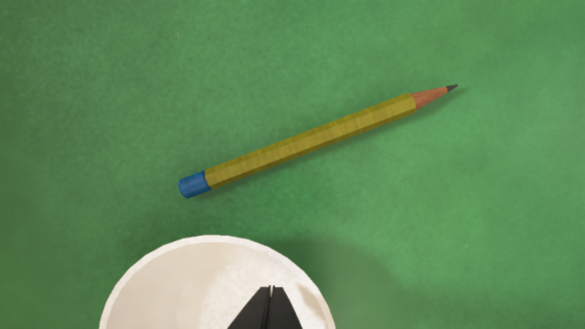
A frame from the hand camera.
camera depth of the pencil seen at (308, 141) = 17 centimetres
Euclidean distance the pencil seen at (308, 141) to the spot at pixel (422, 239) = 8 centimetres
distance camera to the spot at pixel (553, 317) = 19 centimetres
the spot at pixel (553, 317) to the spot at pixel (310, 5) dist = 21 centimetres
the spot at pixel (310, 5) depth estimate = 18 centimetres
